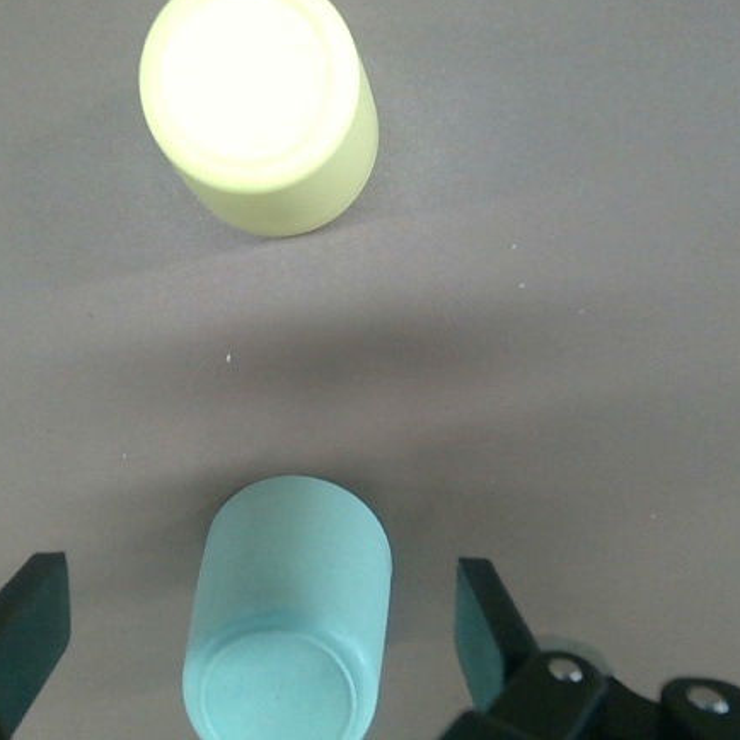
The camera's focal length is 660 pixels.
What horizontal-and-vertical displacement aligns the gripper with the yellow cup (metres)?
Left: 0.003 m, up: 0.119 m
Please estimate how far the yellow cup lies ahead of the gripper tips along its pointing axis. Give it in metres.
Roughly 0.013 m
